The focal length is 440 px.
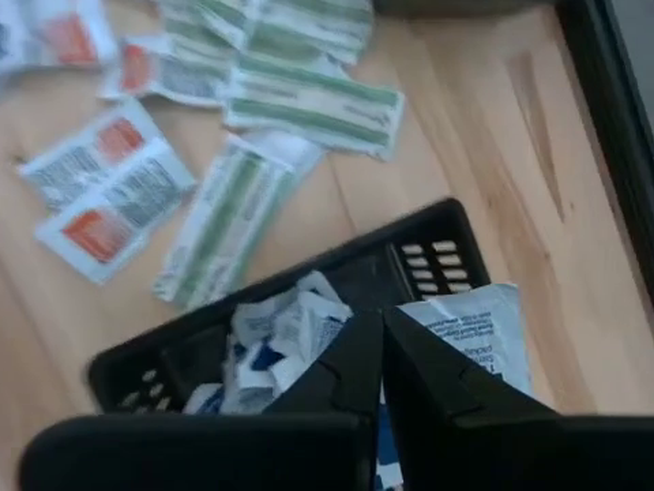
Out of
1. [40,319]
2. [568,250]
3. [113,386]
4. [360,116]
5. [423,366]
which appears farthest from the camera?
[568,250]

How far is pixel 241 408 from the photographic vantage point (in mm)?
181

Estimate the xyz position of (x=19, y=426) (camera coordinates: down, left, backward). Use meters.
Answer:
(0.074, 0.126, -0.183)

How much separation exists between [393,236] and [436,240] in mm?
30

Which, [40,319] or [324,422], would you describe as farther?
[40,319]

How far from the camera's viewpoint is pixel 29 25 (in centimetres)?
19.4

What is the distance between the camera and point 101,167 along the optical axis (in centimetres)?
19.7

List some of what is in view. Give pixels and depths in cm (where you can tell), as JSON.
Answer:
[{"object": "black tray", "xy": [427, 259], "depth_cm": 21.1}, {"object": "white packet", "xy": [474, 347]}]

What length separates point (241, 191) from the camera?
0.686 feet

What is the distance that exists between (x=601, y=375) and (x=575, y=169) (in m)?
0.126

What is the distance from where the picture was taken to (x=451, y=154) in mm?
243

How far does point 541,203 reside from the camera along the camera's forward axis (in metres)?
0.256

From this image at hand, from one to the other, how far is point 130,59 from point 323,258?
13.0cm

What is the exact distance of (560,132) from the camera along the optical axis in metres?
0.264

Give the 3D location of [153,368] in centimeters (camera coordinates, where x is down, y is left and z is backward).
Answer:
(5.3, 7.4, -19.0)

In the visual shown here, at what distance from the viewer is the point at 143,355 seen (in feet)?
0.561

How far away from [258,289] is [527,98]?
203 millimetres

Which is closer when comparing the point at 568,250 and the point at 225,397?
the point at 225,397
